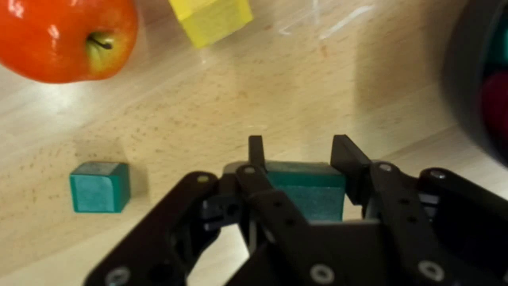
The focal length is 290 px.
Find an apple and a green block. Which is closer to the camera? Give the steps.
Apple: pixel (68, 38), depth ≈ 14.1 cm
Green block: pixel (99, 178), depth ≈ 20.8 cm
Compare the depths: 14.1 < 20.8
Closer: apple
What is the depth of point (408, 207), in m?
0.093
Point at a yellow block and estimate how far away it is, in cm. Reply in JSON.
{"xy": [210, 18], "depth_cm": 17.0}
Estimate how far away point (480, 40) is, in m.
0.164
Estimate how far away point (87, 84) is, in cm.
21.0
